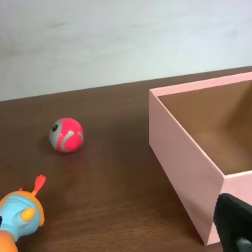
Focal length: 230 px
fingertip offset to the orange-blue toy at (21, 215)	Left 9.5 centimeters, down 12.3 centimeters and forward 10.7 centimeters
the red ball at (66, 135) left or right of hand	Left
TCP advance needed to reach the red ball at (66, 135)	26.0 centimeters
